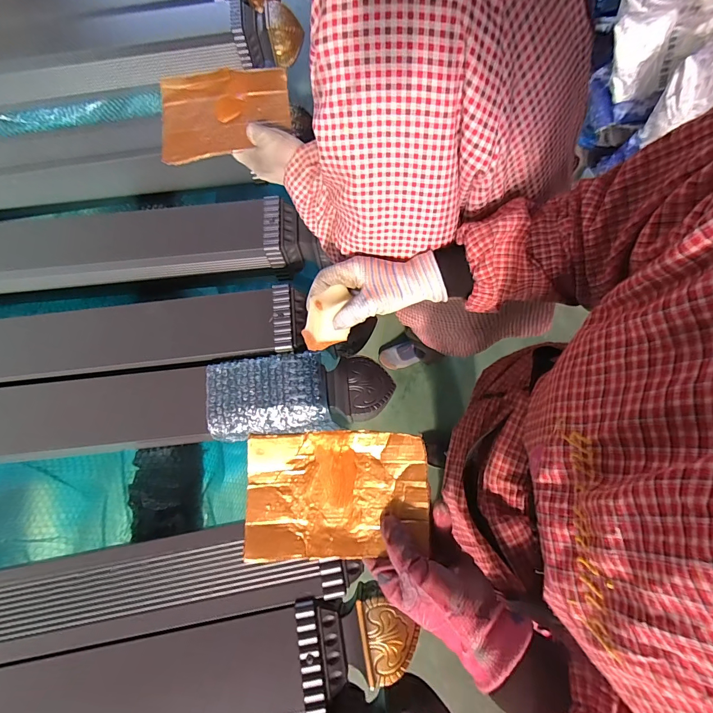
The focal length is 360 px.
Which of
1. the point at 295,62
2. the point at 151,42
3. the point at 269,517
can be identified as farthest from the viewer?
the point at 295,62

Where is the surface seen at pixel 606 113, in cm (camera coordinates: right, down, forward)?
(96.2, -93.8, 136.9)

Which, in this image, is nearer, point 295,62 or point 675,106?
point 295,62

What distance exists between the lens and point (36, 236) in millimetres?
589

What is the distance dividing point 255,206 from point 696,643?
0.659 m

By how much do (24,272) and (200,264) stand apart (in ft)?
0.906

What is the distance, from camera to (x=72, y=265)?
22.44 inches

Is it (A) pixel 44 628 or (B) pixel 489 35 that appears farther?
(A) pixel 44 628

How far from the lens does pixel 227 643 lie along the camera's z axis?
41.2cm

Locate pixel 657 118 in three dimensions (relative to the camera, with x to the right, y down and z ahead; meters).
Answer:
(1.018, -0.805, 1.203)

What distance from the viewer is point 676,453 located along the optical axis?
17.9 cm

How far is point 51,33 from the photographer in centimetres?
72.9

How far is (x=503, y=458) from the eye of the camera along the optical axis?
341mm

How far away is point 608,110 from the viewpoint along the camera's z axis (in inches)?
53.68

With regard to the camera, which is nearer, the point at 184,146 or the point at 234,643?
the point at 234,643

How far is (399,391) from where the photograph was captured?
1260 mm

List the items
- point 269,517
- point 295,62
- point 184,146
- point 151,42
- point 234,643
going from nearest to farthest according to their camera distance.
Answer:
point 269,517 → point 234,643 → point 184,146 → point 151,42 → point 295,62

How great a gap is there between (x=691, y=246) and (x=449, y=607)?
0.279 meters

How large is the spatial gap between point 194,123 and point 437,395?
3.407 ft

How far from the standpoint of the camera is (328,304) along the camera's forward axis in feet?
1.269

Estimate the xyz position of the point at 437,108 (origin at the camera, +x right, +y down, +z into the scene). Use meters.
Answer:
(0.066, -0.201, 0.288)

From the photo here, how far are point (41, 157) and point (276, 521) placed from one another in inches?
30.26

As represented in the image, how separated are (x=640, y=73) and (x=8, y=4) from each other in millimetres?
1828
